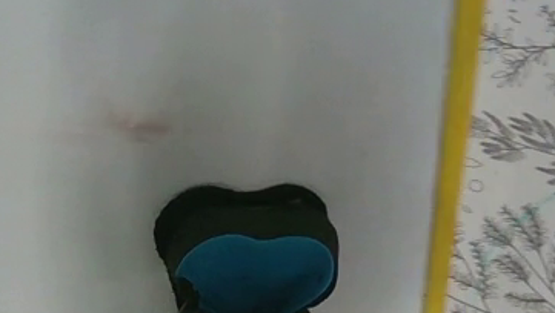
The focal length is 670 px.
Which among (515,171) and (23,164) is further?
(515,171)

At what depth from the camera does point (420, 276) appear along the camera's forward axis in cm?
17.2

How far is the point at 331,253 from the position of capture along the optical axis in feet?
0.423

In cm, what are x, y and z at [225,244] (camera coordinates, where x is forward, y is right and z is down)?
(12.7, -1.0, 1.7)

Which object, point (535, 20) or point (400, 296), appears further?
point (535, 20)

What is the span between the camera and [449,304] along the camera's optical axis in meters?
0.286

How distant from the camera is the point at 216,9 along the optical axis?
0.120 m

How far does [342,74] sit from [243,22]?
0.90 inches

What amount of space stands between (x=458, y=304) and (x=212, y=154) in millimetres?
187

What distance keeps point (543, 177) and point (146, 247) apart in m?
0.218

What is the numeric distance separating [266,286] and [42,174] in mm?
49

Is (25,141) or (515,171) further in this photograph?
(515,171)

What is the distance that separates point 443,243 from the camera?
0.167 metres

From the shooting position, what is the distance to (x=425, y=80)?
0.456ft

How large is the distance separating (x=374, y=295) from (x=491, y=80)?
179mm

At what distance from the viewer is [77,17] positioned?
0.379ft

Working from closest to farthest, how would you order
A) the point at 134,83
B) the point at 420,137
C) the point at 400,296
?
the point at 134,83 < the point at 420,137 < the point at 400,296

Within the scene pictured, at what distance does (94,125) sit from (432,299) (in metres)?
0.103

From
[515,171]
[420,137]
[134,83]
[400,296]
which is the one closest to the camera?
[134,83]

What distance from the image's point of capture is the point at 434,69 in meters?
0.138

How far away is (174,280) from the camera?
0.131 m

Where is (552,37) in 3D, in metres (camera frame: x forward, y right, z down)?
(0.326, 0.129, -0.055)

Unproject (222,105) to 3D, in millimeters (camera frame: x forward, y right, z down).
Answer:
(130, -11, -10)
